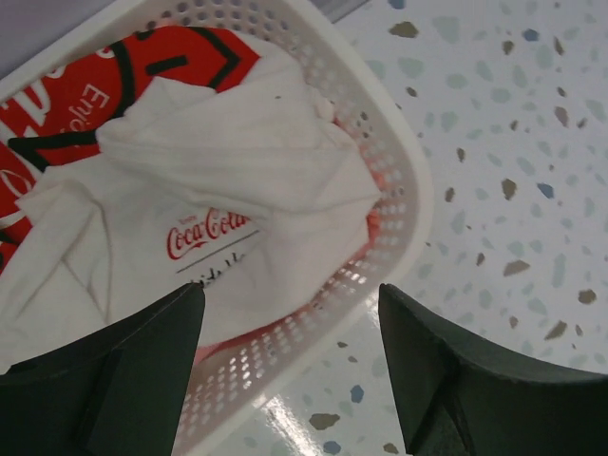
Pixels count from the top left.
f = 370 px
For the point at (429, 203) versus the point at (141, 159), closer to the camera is the point at (141, 159).
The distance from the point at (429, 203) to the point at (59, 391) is 0.219 metres.
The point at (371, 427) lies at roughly 0.323 metres from the camera.
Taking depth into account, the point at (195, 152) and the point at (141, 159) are 0.031 metres apart.
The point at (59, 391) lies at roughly 0.061 metres from the camera.
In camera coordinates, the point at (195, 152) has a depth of 0.209 metres.
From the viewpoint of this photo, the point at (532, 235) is 0.342 metres away.
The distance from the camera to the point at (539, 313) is 0.343 metres.
